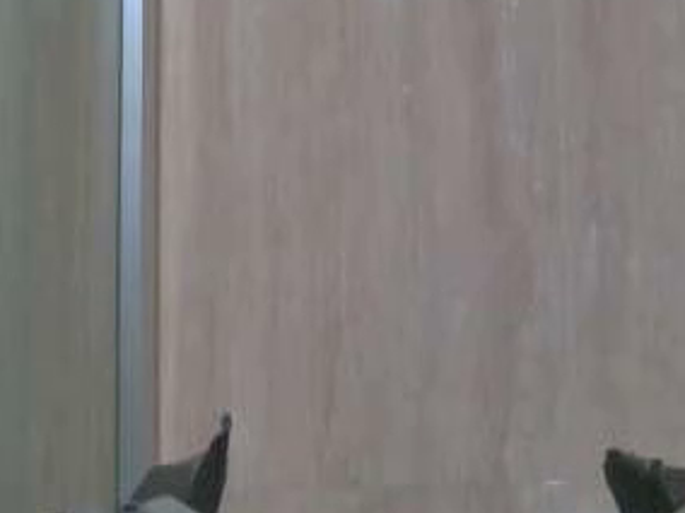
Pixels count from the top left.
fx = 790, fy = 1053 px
**Depth ordering question: the surface at [32, 119] in front of the surface at [85, 32] relative to the camera? Return a boolean.**
true

**Estimate depth: the surface at [659, 25]. Measure in m. Just the number.**
0.803

**Please tell me the depth of the surface at [529, 39] as seen from the camera. Measure in m. Just the number.**
0.822

**How far from the camera would you say the surface at [208, 143] is (m)? Just the number.**
0.851

**Estimate how far from the lens the surface at [208, 249] is. Measure in m. Just the number.**
0.833

